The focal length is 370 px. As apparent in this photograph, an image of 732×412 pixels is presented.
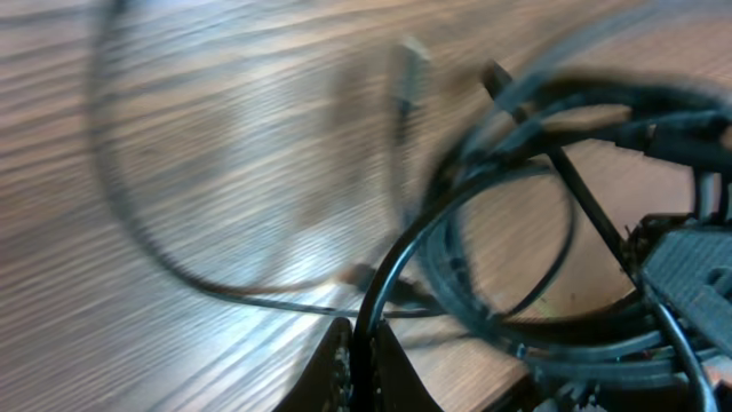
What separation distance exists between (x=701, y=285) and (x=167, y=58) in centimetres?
19.6

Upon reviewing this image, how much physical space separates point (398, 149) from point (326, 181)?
0.046m

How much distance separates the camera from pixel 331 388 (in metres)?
0.060

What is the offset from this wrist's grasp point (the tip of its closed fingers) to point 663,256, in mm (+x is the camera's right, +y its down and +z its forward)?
(81, -20, 4)

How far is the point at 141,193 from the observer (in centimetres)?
16.1

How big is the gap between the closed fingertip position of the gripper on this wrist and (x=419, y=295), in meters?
0.163

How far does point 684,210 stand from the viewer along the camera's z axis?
384 mm

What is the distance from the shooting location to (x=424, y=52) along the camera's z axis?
200 mm

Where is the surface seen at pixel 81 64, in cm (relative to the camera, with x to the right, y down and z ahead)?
(-10.8, -5.4, 13.9)

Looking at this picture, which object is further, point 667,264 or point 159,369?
point 159,369

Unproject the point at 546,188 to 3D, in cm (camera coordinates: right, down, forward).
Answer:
(13.4, -1.4, 27.7)

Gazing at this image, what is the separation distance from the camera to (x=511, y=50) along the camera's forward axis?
0.738 feet

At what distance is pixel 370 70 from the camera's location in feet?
0.622

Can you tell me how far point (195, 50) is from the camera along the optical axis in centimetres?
15.4

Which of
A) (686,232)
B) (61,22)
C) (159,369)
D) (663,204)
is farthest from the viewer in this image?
(663,204)

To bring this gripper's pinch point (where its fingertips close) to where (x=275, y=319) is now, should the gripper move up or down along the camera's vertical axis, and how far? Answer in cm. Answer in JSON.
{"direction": "down", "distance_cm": 3.0}

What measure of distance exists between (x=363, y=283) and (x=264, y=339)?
0.212 feet

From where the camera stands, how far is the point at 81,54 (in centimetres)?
13.8

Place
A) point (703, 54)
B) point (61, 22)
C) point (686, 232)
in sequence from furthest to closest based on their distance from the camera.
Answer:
1. point (703, 54)
2. point (61, 22)
3. point (686, 232)

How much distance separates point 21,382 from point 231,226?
0.111 meters

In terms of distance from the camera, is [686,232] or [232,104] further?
[232,104]

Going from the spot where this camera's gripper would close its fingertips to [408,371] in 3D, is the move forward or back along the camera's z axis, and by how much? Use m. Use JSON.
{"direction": "back", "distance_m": 0.029}

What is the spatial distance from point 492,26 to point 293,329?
0.687ft

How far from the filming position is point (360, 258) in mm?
222

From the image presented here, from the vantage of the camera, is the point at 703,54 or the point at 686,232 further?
the point at 703,54

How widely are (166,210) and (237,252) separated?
1.53 inches

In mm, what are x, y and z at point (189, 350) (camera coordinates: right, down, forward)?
(-92, 75, 191)
